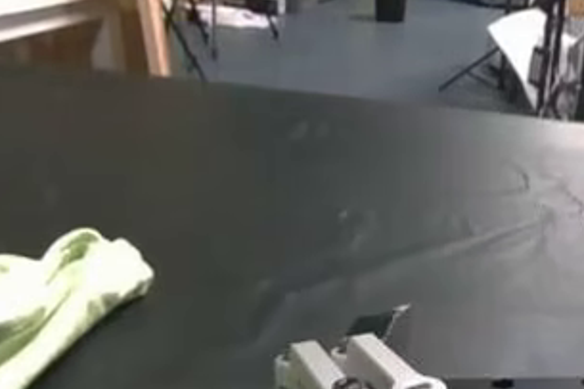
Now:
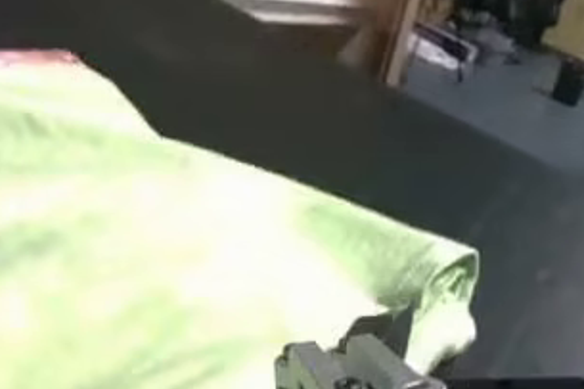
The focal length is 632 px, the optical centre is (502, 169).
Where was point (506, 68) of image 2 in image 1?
[321, 6]
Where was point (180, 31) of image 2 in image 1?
out of view
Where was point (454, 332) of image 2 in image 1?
[114, 272]
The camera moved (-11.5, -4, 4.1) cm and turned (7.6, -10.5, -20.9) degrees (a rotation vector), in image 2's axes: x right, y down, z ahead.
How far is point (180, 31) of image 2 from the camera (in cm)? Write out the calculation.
Same point in image 1: out of view, so can't triangulate
Estimated depth ≈ 57.1 cm
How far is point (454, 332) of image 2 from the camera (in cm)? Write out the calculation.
Same point in image 1: (114, 272)
Lens distortion: small
Corrected for the turn = (114, 272) rotated by (-7.6, 10.5, 20.9) degrees = (228, 229)
Shift in x = 228 - 454 = -226 px
Pixels from centre = 228 - 502 = -274 px
Depth = (focal length × move right - pixels from centre × move ahead) / shift = (632 × (-11.5) - (-274) × 4.1) / (-226) = (-7268 - (-1123.4)) / (-226) = -6144.6 / (-226) = 27.2 cm
